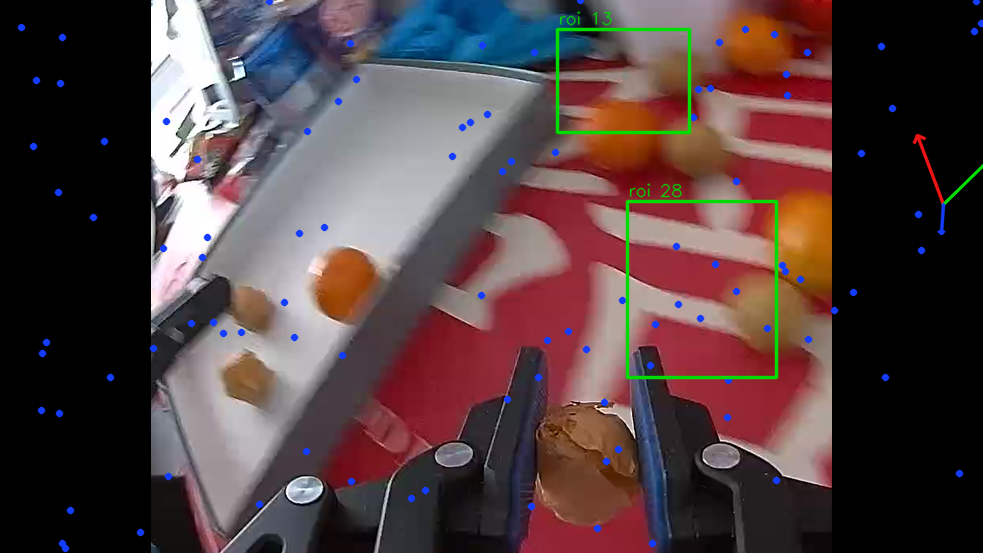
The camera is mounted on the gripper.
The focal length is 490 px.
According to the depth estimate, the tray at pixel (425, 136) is 310 mm from the camera.
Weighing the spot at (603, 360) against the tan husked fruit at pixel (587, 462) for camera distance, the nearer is the tan husked fruit at pixel (587, 462).
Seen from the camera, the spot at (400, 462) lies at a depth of 200 mm.
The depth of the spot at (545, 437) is 100 mm.
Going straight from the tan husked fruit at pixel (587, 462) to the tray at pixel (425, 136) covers 258 mm.
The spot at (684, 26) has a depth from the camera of 207 mm.
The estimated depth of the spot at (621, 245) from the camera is 200 mm.
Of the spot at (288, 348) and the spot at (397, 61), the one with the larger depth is the spot at (397, 61).
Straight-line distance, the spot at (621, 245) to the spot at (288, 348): 197 mm.
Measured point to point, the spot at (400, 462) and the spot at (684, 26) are 243 mm apart.
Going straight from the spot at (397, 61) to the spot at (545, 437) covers 302 mm.
